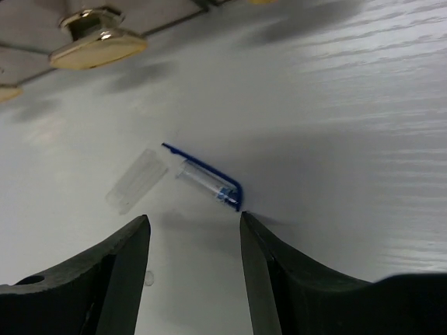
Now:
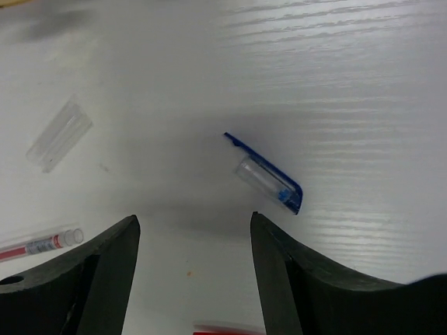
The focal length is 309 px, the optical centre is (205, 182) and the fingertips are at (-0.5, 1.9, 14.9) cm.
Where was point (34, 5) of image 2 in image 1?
[123, 62]
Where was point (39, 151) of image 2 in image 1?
[117, 195]
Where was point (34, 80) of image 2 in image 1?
[116, 128]
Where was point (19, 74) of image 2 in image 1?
[103, 123]
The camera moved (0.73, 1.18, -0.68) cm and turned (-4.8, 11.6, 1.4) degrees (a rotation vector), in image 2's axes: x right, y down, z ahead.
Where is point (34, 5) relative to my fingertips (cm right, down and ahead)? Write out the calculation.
Match in image 1: (123, 62)
Lens distortion: small
Corrected for the turn = (123, 62) rotated by (4.8, -11.6, -1.4) degrees = (43, 23)
Shift in y = 23 − 5 = 18 px
Pixels from centre = 23 − 182 = -159 px
Depth = (focal length × move down − pixels from centre × move ahead) / shift = (309 × 1.18 − (-159) × (-0.68)) / 18 = (364.62 − 108.12) / 18 = 256.5 / 18 = 14.2 cm
Right of the camera = (x − centre x) × depth / focal length = (34 − 205) × 14.2 / 309 = -7.9 cm
Down from the camera = (y − centre y) × depth / focal length = (5 − 182) × 14.2 / 309 = -8.1 cm
From the fingertips = (right, down, depth) − fingertips = (-7.9, -8.1, 14.2) − (-0.5, 1.9, 14.9) = (-7.4, -10.0, -0.7) cm
Is that point where the fingertips would close? no
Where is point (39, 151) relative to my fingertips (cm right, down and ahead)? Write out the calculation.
Match in image 1: (117, 195)
Lens distortion: small
Corrected for the turn = (117, 195) rotated by (4.8, -11.6, -1.4) degrees = (44, 172)
Shift in y = 172 − 151 = 21 px
Pixels from centre = 172 − 182 = -10 px
Depth = (focal length × move down − pixels from centre × move ahead) / shift = (309 × 1.18 − (-10) × (-0.68)) / 21 = (364.62 − 6.8) / 21 = 357.82 / 21 = 17.0 cm
Right of the camera = (x − centre x) × depth / focal length = (39 − 205) × 17.0 / 309 = -9.1 cm
Down from the camera = (y − centre y) × depth / focal length = (151 − 182) × 17.0 / 309 = -1.7 cm
From the fingertips = (right, down, depth) − fingertips = (-9.1, -1.7, 17.0) − (-0.5, 1.9, 14.9) = (-8.6, -3.6, 2.1) cm
Is that point where the fingertips would close? no
